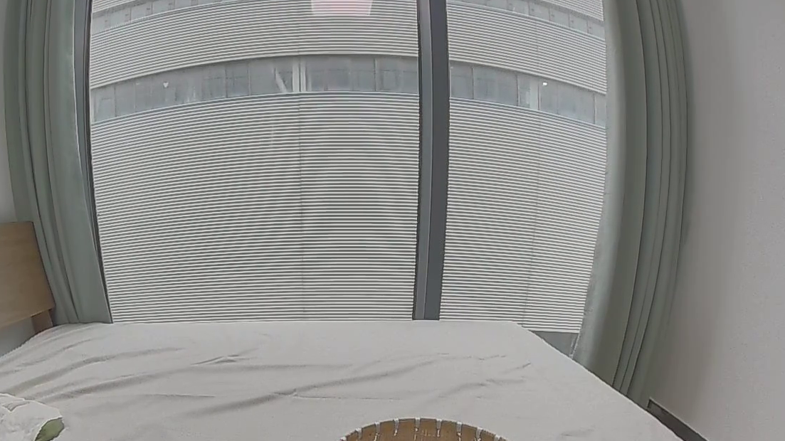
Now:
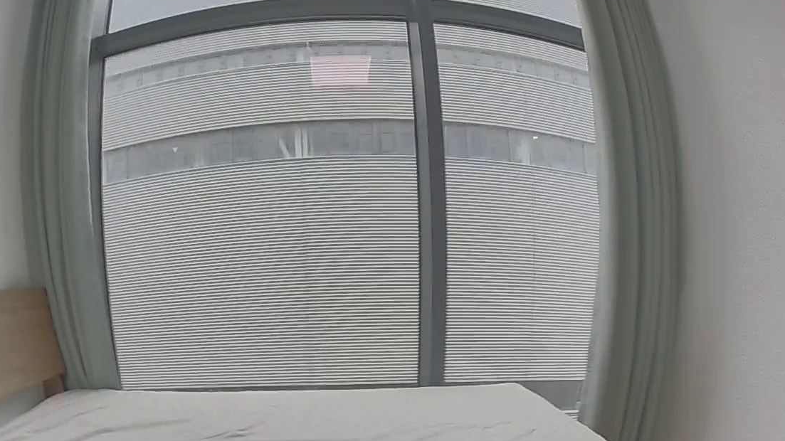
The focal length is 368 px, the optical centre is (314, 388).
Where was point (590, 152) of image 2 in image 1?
[600, 103]
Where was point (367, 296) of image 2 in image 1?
[363, 233]
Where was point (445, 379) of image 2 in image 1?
[440, 319]
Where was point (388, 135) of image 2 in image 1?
[391, 72]
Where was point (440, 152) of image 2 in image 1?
[445, 91]
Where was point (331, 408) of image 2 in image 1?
[324, 341]
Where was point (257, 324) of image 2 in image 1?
[250, 258]
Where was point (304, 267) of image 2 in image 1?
[299, 200]
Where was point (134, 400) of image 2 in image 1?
[124, 331]
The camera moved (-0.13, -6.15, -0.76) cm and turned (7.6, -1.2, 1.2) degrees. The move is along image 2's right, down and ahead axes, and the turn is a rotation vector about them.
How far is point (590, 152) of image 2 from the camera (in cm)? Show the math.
In image 1: (600, 103)
Lens distortion: too large to triangulate
Depth by eye ≈ 113.5 cm
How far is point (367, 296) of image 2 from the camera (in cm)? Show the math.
In image 1: (363, 233)
Lens distortion: too large to triangulate
Depth by eye ≈ 148.2 cm
